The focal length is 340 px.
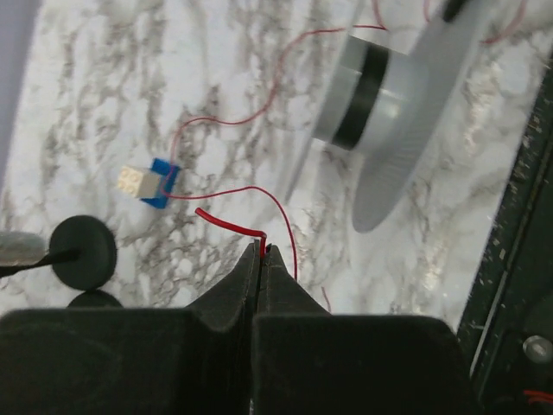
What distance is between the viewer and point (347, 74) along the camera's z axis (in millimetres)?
229

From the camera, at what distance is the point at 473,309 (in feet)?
1.31

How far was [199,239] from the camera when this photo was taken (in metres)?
0.47

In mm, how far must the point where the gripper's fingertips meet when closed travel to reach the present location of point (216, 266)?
334

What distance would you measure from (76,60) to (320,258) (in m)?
0.47

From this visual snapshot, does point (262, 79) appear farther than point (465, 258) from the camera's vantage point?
Yes

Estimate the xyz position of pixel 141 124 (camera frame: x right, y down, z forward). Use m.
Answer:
(-0.199, -0.127, 0.487)

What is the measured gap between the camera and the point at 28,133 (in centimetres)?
53.5

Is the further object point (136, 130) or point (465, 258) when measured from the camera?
point (136, 130)

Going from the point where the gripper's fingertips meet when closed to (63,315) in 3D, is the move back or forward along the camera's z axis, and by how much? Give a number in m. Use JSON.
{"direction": "back", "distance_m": 0.115}

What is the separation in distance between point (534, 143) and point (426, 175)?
0.13 meters

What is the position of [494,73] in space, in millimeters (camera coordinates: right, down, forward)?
(246, -158, 382)

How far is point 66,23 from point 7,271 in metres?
0.38

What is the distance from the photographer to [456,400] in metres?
0.03

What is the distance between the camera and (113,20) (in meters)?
0.49

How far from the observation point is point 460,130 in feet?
1.29

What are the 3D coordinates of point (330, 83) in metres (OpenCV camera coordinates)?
(0.035, -0.087, 0.230)

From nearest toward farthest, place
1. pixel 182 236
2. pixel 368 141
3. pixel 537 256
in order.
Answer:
pixel 368 141
pixel 537 256
pixel 182 236

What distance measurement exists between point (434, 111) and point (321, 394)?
0.21 m

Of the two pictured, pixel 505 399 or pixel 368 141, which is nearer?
pixel 368 141

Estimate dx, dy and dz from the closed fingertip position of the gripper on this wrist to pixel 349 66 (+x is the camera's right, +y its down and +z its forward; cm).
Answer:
(5.4, -11.8, 8.0)

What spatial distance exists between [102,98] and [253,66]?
0.780ft

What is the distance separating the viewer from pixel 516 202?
0.40 m

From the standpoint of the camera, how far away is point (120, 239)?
1.649ft

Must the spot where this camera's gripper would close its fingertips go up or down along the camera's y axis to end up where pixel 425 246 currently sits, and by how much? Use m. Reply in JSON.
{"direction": "down", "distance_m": 0.024}

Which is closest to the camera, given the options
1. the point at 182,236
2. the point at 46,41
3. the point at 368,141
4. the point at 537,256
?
the point at 368,141

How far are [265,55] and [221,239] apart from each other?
25.2cm
